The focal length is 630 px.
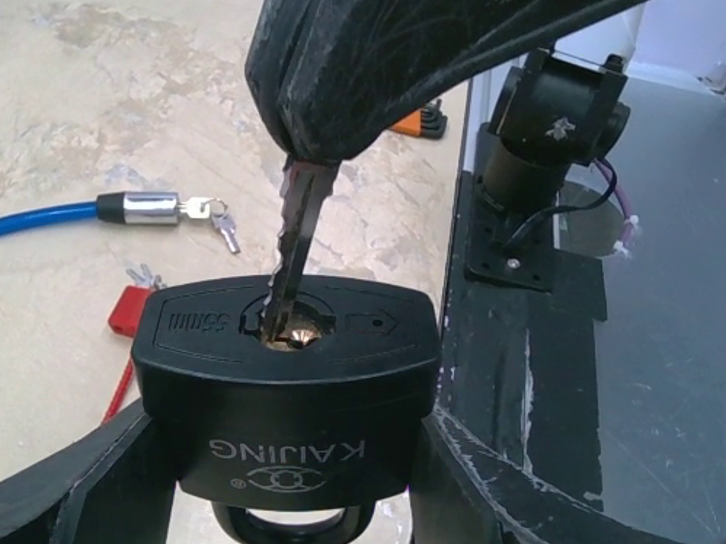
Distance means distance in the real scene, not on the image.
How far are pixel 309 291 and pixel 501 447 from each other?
0.320m

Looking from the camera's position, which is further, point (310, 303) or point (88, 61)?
point (88, 61)

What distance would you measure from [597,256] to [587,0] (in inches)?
18.00

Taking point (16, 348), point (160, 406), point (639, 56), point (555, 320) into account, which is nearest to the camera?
point (160, 406)

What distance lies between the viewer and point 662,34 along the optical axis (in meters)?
0.726

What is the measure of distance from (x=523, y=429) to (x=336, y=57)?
1.218 feet

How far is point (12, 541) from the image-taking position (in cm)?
6.3

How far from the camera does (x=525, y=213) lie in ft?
1.731

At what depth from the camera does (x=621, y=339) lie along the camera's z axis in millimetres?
478

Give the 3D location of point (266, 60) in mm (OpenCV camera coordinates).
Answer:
(-14, -31, 92)

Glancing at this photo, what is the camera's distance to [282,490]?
12.1 centimetres

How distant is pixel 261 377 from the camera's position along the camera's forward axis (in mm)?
105

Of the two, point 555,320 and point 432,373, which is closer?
point 432,373

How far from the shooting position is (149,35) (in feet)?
2.137

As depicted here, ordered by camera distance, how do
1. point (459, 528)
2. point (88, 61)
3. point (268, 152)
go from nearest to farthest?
point (459, 528)
point (268, 152)
point (88, 61)

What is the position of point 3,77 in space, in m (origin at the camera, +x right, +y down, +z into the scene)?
(-0.336, -0.181, 0.570)

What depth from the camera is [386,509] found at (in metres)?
0.371

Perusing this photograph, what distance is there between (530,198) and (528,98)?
0.095 metres

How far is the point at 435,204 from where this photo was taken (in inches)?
21.76

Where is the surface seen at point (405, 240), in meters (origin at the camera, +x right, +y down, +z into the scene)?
(0.034, -0.025, 0.518)

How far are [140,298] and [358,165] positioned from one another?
0.242 metres

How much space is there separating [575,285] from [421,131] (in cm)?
21.0

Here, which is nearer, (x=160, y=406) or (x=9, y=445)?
(x=160, y=406)
